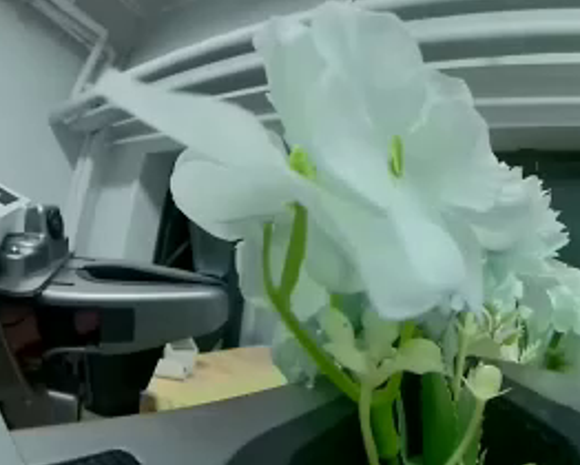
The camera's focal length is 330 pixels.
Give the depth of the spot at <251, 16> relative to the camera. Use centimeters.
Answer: about 200.1 centimeters
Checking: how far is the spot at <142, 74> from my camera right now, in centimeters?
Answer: about 180.8 centimeters
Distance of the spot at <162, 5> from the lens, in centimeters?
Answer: about 270.7 centimeters
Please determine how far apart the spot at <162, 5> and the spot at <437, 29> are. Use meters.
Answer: about 2.673 meters
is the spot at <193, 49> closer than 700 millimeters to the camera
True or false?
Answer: false
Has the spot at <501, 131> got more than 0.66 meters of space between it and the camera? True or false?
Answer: true
